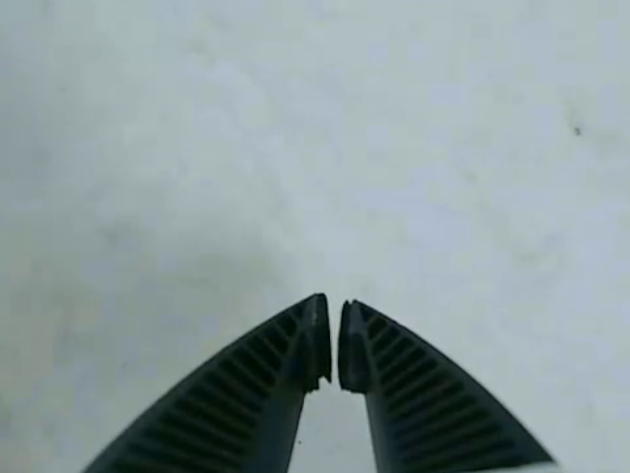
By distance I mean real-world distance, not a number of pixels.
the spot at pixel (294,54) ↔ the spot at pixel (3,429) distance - 141 mm
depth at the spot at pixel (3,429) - 186 mm
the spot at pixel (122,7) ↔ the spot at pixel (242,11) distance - 32 mm
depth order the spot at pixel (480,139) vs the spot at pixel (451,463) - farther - the spot at pixel (480,139)
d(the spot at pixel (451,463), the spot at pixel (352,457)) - 96 mm
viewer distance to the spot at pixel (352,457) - 174 mm
